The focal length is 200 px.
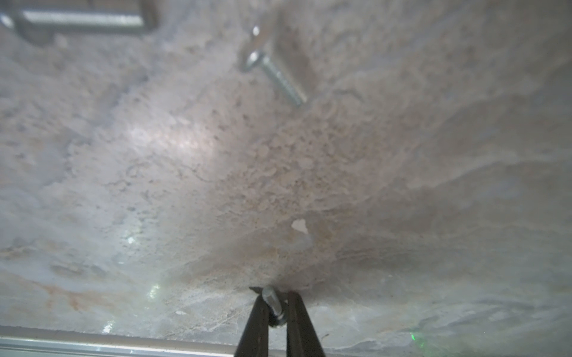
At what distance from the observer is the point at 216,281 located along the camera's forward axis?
0.291ft

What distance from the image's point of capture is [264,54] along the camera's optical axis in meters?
0.043

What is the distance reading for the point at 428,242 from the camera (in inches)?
2.88

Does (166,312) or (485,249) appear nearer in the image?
(485,249)

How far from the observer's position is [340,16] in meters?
0.039

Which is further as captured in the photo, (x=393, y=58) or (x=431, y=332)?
(x=431, y=332)

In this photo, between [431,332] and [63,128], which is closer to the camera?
[63,128]

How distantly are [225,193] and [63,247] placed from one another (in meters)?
0.072

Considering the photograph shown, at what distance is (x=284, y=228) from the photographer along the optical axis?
0.071 metres

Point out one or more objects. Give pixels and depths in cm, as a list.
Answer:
- screw [274,305]: 8.8 cm

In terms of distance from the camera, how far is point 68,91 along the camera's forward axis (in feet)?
0.156

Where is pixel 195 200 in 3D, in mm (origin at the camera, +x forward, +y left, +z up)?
(65, 26, -3)

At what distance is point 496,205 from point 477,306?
0.065 m

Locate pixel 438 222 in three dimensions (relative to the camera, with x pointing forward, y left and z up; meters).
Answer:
(0.068, -0.055, -0.011)

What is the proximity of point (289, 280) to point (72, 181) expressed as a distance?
8.3cm

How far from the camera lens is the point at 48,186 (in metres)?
0.063

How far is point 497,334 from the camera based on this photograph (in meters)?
0.113

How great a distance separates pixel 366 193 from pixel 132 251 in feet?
0.291
